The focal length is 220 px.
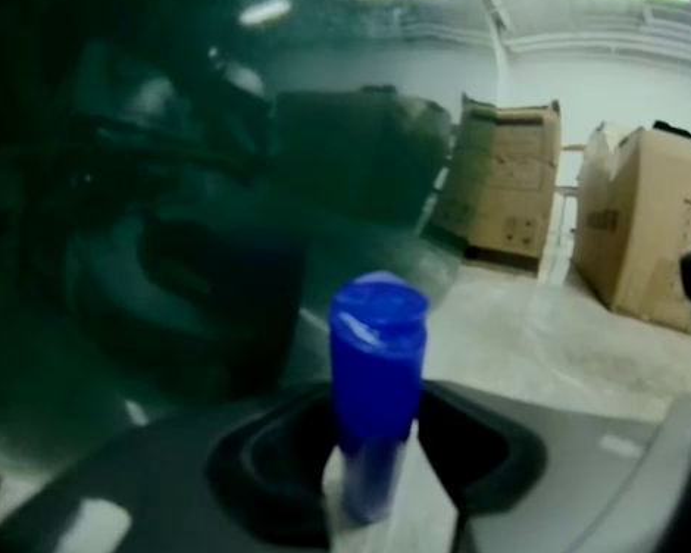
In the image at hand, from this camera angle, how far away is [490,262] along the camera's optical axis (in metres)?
0.629

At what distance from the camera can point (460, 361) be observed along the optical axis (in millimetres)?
268

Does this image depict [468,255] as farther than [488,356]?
Yes

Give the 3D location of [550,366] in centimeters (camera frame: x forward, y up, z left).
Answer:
(22.4, -13.3, -28.5)

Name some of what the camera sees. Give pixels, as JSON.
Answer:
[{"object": "blue cap", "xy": [375, 365]}, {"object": "bathtub", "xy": [124, 191]}]

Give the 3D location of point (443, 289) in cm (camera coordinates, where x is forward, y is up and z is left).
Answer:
(42.9, -2.7, -20.1)

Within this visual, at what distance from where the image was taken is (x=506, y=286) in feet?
1.616

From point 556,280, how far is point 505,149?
443 mm

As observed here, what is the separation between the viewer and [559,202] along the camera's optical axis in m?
1.151

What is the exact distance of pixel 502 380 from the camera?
22.4cm

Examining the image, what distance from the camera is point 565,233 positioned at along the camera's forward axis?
3.918ft

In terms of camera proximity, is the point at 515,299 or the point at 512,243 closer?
the point at 515,299

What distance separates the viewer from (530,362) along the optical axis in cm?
24.2

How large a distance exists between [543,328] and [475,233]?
0.409 meters

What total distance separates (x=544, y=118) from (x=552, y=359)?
62.2 cm

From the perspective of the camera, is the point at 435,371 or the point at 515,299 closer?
the point at 435,371

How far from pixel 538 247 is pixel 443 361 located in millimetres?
526

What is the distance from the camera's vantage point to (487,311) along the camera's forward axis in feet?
1.263
